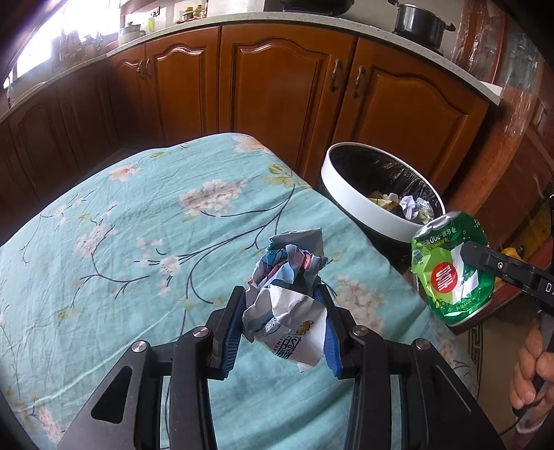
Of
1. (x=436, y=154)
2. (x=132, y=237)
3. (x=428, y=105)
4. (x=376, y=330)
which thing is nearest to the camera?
(x=376, y=330)

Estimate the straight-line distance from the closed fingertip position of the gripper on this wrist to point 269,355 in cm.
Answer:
5.6

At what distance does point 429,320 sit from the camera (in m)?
0.168

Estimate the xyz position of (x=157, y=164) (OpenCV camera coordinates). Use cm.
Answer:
(-19.1, -11.2, 27.7)

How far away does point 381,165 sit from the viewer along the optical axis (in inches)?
13.69

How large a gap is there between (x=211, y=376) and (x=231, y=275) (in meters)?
0.120

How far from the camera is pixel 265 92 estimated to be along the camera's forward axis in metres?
0.609

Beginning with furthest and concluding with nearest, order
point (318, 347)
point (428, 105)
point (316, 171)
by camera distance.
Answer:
point (316, 171)
point (428, 105)
point (318, 347)

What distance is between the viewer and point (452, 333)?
160 millimetres

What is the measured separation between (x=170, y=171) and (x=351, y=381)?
1.073 feet

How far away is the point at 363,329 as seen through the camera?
77mm

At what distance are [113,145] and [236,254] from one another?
1504 mm

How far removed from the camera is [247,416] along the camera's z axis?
110mm

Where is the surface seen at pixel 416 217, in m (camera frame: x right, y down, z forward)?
(0.194, -0.029, 0.263)

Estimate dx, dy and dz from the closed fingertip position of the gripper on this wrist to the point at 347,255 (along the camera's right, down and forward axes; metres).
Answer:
(0.068, -0.016, 0.080)

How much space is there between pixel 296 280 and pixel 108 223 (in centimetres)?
23.9

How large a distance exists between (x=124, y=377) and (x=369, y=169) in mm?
414

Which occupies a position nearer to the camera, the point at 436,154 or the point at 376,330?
the point at 376,330

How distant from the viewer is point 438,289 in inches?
5.21

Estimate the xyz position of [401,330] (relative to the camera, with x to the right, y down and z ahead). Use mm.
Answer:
(110, 85, 160)

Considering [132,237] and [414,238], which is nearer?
[414,238]

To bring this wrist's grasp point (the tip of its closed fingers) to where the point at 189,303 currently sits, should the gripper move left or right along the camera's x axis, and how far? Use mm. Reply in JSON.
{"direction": "left", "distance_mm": 76}

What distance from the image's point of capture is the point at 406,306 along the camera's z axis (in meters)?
0.176

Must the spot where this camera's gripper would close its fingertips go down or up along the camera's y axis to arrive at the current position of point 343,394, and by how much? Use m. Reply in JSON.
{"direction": "down", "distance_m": 0.085}

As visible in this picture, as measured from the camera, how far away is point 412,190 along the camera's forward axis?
327 millimetres

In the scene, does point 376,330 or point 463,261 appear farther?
point 376,330

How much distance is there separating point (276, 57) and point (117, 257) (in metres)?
0.689
